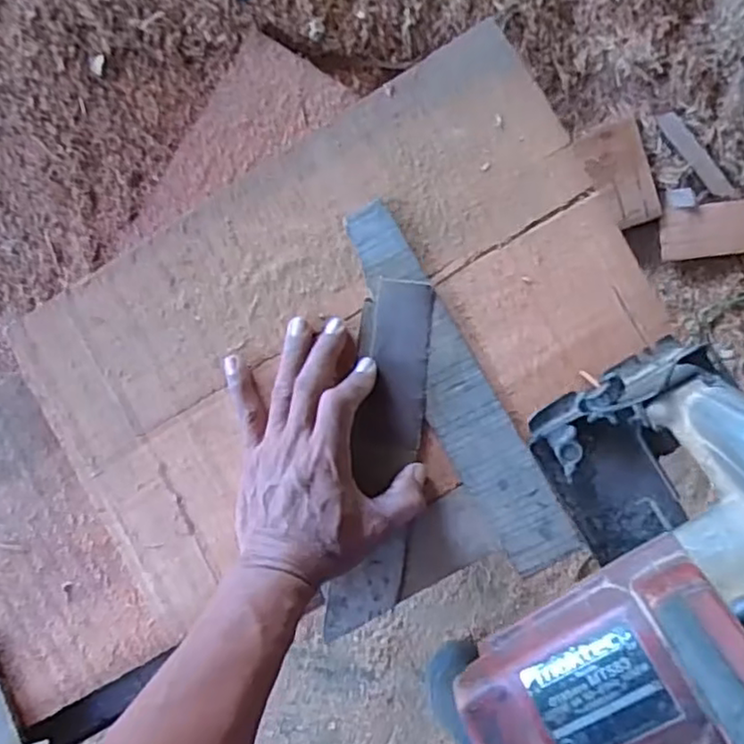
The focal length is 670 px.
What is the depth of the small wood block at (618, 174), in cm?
88.0
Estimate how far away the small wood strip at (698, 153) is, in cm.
86.7
